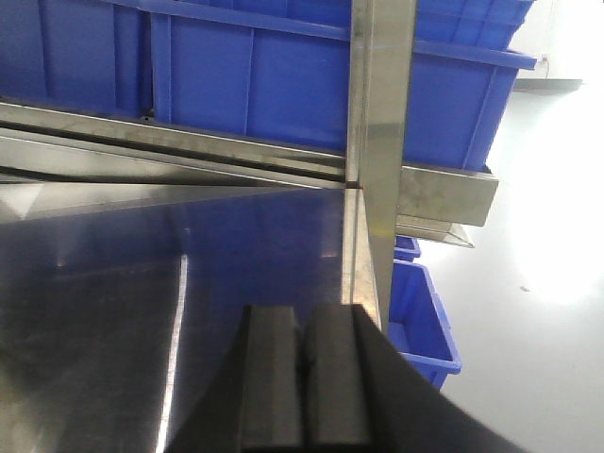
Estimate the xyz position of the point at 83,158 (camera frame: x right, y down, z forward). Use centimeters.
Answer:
(-28.3, -6.9, 60.9)

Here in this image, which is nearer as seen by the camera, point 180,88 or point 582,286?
point 180,88

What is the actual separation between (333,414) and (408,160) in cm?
55.9

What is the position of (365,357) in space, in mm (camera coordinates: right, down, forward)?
(13, 29, 94)

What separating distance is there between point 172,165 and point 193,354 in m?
0.36

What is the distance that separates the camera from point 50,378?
28.3cm

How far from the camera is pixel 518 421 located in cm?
132.5

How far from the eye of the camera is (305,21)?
0.57m

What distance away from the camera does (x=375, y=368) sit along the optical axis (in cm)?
8.9

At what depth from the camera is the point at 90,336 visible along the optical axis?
31.6 centimetres

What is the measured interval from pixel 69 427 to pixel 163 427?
50 millimetres

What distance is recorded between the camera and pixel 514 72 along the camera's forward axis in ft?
1.77

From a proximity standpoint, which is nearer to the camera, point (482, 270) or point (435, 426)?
point (435, 426)

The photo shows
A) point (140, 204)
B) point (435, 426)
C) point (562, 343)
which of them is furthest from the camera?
point (562, 343)

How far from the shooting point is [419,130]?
0.59 meters

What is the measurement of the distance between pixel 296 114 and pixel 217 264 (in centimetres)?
23.5

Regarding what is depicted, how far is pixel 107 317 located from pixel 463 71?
46.1cm

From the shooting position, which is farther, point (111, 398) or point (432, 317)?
point (432, 317)

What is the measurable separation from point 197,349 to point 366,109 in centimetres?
29.0

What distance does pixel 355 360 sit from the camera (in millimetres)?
96

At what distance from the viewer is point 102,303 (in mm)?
351

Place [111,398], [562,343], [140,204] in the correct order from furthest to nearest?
[562,343] > [140,204] > [111,398]

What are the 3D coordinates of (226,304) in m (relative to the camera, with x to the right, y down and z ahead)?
(-0.056, 0.070, 0.351)
